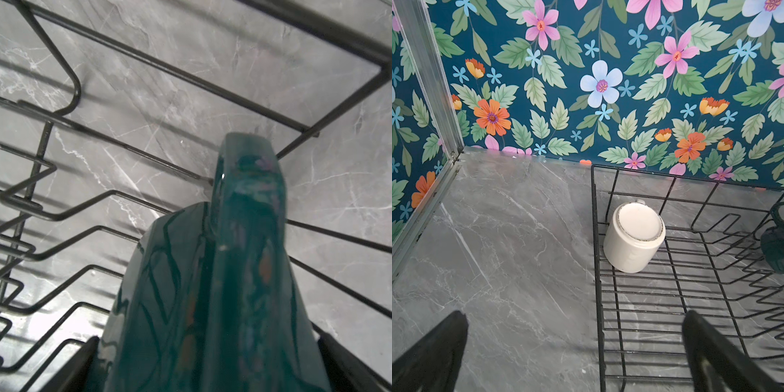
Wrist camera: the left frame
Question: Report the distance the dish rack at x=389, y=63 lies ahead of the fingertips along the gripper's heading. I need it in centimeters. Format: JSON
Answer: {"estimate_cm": 1.8}

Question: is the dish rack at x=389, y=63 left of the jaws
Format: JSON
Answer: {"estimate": false}

